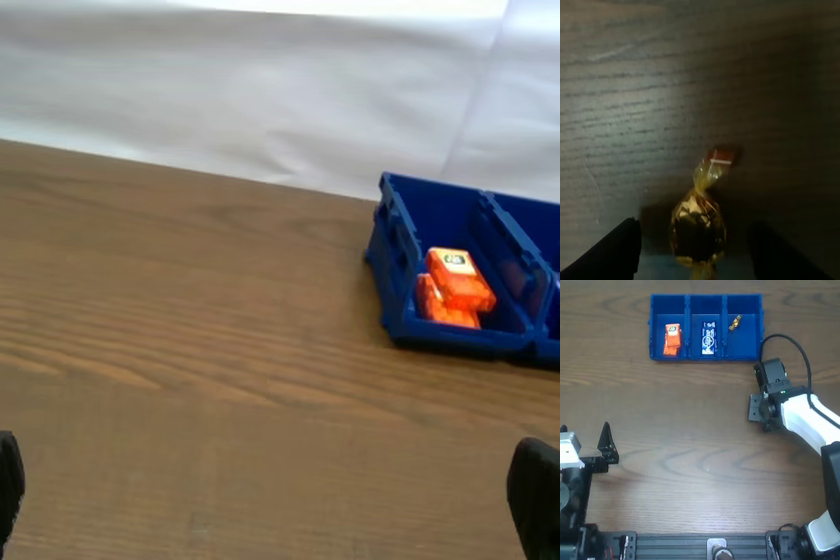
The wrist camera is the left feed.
Which direction and how far sideways to align the fingertips with the tray at pixel (452, 325)?
A) 13 centimetres left
B) 13 centimetres right
=> B
How far ahead of the fingertips, along the approach axis, is the tray at pixel (452, 325)?
A) 11 centimetres
B) 25 centimetres
C) 53 centimetres
D) 114 centimetres
=> B
